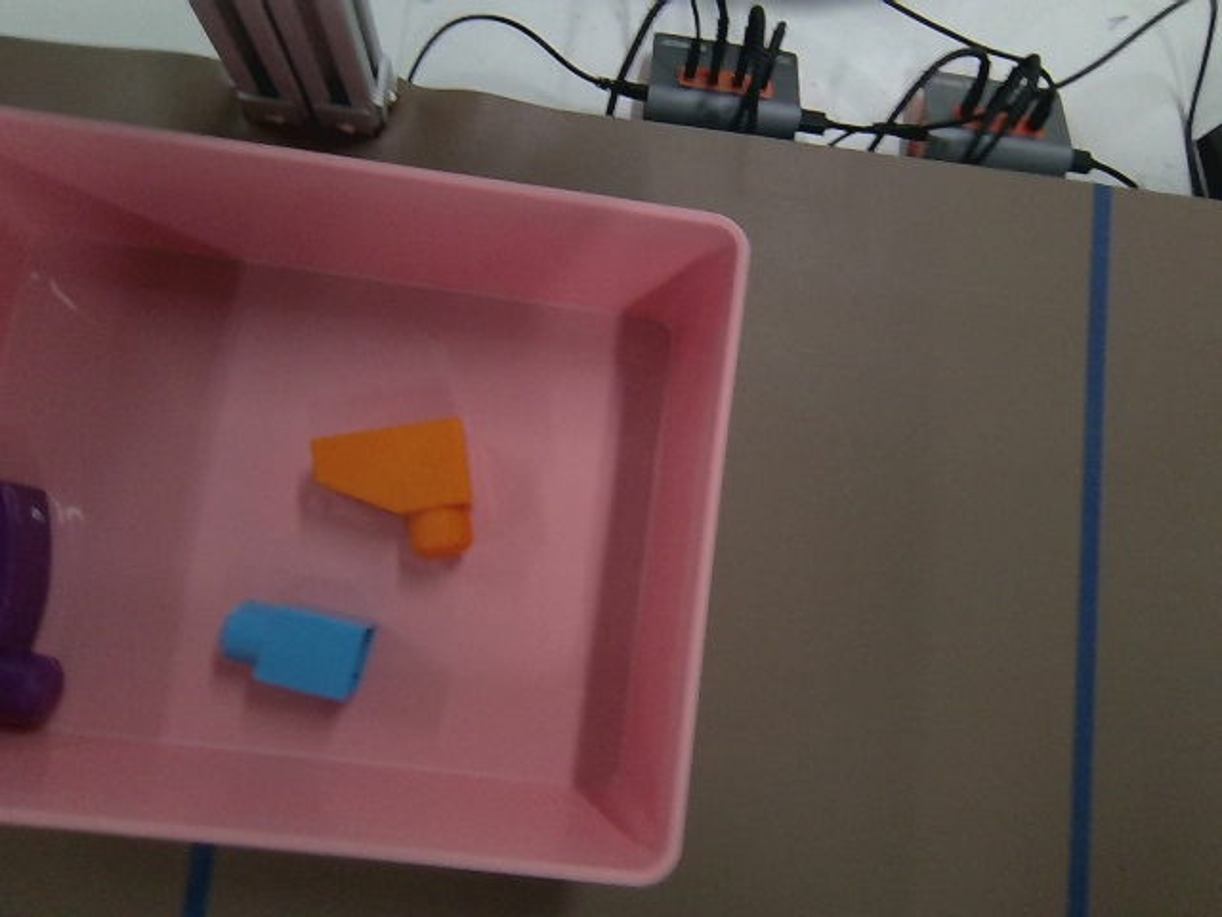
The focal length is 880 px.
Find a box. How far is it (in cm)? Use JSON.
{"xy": [218, 304], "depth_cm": 41.0}
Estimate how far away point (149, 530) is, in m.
0.39
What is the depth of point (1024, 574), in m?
0.43
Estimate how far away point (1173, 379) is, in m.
0.45
